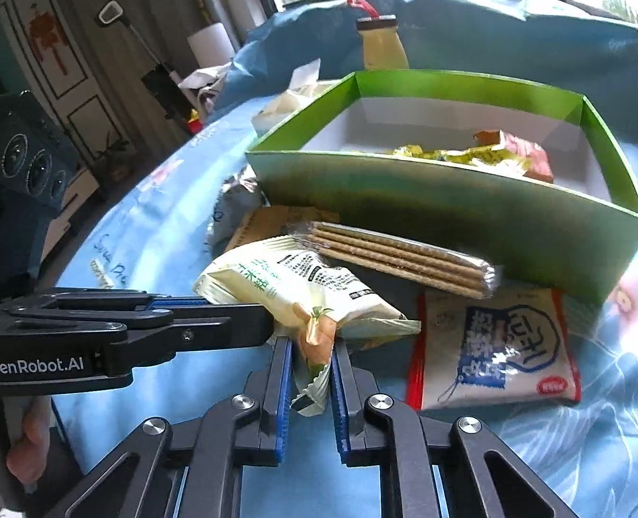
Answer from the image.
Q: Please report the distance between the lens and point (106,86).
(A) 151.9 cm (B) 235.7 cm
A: A
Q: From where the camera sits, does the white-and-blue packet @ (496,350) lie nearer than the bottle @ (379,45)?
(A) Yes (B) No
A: A
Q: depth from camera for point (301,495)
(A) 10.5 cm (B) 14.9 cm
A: A
